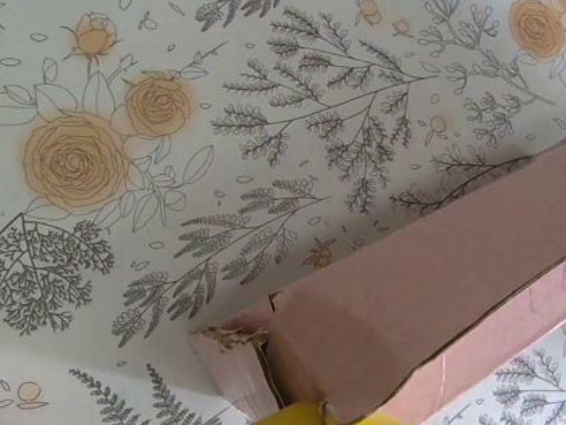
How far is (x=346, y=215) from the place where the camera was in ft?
0.81

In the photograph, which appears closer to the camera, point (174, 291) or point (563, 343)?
point (174, 291)

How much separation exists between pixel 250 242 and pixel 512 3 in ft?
0.69

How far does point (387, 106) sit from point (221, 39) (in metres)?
0.09

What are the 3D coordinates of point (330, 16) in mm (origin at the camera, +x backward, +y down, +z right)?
(-265, -97, 24)

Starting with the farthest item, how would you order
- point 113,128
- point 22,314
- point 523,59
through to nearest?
point 523,59 > point 113,128 > point 22,314

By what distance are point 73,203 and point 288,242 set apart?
0.09 m

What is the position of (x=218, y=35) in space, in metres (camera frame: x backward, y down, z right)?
(-0.247, -0.081, -0.029)

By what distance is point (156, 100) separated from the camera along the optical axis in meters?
0.23

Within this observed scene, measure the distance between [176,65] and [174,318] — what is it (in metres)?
0.11

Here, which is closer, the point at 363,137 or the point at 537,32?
the point at 363,137

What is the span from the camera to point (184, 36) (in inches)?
9.55

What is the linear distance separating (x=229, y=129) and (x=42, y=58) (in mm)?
81

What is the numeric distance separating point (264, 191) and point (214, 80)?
0.06m

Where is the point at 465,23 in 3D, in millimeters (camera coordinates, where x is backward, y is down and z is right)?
(-287, -104, 101)

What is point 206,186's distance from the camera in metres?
0.23

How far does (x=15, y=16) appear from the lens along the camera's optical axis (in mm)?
225

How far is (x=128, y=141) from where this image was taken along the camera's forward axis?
8.92 inches

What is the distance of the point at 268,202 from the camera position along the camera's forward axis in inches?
9.34

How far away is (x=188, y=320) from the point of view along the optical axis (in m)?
0.22

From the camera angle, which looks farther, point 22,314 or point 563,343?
point 563,343

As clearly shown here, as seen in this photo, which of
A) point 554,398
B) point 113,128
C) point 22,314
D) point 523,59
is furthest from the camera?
point 523,59

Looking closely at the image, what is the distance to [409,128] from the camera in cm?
26.4
